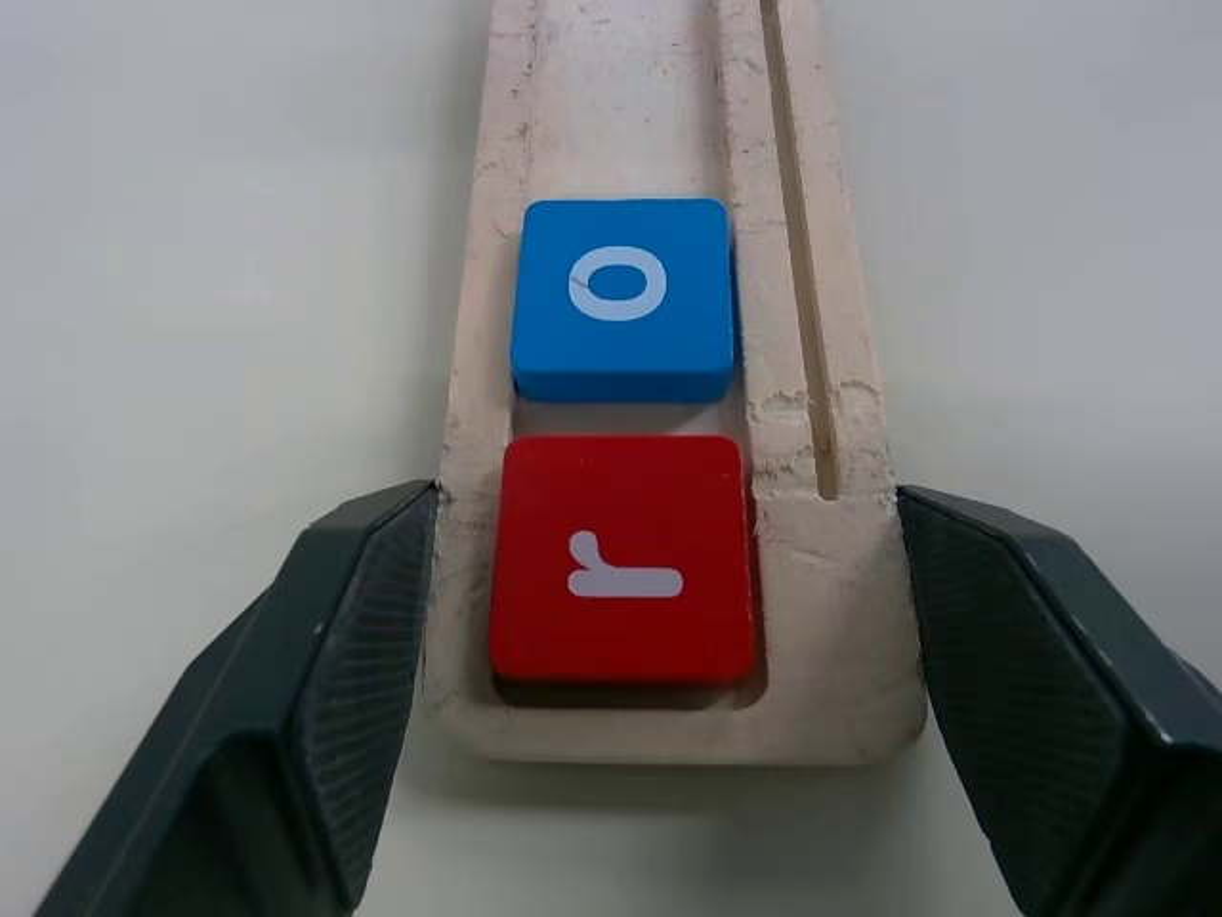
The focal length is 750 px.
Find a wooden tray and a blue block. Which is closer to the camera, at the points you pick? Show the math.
Wooden tray: at (613, 96), depth: about 13.3 cm
Blue block: at (625, 304), depth: about 10.4 cm
Compare the depths: 10.4 < 13.3
Closer to the camera: blue block
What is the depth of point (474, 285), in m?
0.114
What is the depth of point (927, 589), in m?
0.090
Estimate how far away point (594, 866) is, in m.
0.094
